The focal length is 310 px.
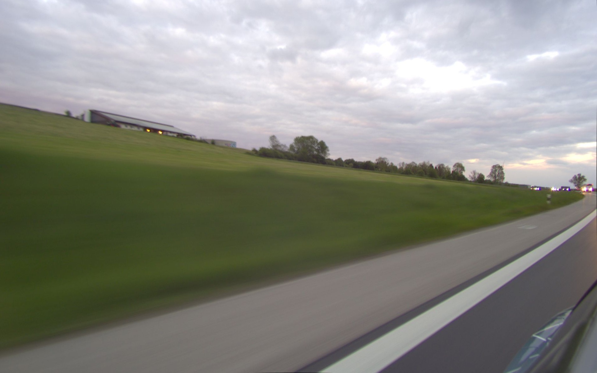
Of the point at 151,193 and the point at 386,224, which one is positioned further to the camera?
the point at 386,224

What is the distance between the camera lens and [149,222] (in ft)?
21.6

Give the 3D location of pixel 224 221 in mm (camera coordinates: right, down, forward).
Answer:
(-1826, 965, 8045)

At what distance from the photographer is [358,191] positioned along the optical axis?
1402 centimetres

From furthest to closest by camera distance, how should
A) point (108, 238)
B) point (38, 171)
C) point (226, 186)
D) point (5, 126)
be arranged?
point (5, 126), point (226, 186), point (38, 171), point (108, 238)

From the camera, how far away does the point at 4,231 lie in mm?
5468

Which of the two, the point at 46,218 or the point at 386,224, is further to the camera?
the point at 386,224

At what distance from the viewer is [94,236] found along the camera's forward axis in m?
5.77

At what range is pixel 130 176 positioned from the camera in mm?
8752

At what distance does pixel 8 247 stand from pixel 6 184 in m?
2.60

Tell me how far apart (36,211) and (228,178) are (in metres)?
5.63

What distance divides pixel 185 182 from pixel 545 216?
16544 mm

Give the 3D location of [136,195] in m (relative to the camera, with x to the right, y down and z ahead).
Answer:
(-4.10, 0.32, 8.01)

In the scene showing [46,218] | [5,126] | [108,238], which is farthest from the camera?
[5,126]

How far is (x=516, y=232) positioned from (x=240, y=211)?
875 cm

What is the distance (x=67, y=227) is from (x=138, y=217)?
4.30 feet

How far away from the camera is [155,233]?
6.13 m

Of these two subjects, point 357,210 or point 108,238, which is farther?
point 357,210

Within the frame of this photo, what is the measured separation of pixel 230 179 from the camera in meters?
11.1

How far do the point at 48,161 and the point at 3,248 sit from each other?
459 cm

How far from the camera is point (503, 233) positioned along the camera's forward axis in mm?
9537

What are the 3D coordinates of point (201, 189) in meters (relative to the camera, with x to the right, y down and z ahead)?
(-2.94, 0.19, 9.71)

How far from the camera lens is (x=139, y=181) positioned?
29.0 ft
